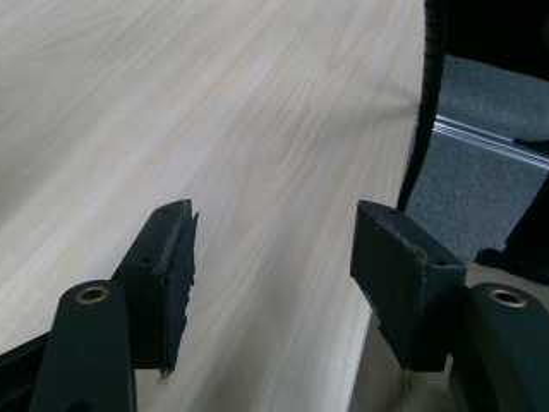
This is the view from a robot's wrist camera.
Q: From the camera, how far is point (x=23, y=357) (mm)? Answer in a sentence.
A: Point (x=23, y=357) is at a depth of 60 millimeters.
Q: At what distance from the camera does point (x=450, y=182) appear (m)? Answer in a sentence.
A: The camera is separated from point (x=450, y=182) by 1.111 meters.
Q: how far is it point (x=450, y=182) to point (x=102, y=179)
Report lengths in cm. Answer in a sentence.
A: Point (x=102, y=179) lies at a distance from point (x=450, y=182) of about 109.7 centimeters.
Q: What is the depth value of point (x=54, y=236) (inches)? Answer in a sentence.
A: The z-distance from the camera to point (x=54, y=236) is 6.5 inches.
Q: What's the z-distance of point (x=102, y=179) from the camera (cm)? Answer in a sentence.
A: Point (x=102, y=179) has a depth from the camera of 18.9 centimeters.
